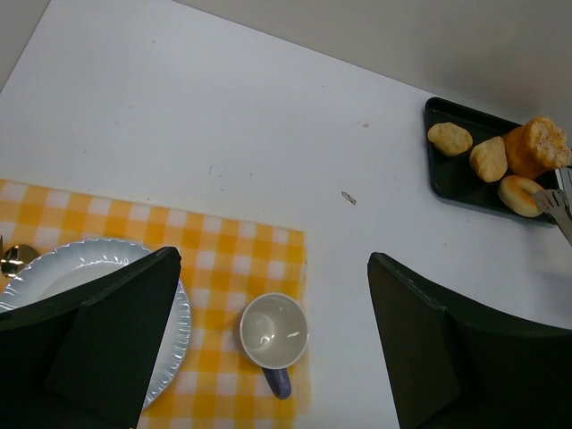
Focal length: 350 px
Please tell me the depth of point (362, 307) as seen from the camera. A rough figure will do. 55 cm
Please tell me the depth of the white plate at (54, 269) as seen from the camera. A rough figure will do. 41 cm
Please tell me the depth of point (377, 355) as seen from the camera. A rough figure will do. 53 cm
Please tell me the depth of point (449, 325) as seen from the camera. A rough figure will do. 8 cm
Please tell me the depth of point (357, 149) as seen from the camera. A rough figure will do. 65 cm
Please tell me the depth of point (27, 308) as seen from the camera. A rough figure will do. 8 cm
